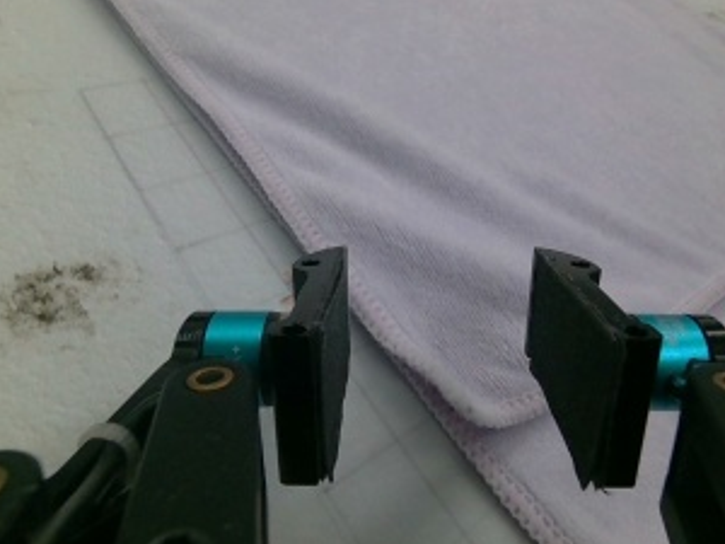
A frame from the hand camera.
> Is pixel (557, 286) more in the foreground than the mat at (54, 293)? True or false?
true
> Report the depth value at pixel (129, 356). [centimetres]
11.9
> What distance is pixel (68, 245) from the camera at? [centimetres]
13.3
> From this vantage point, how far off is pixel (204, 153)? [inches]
6.4
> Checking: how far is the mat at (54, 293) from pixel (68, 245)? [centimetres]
1.5
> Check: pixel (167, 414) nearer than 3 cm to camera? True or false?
false
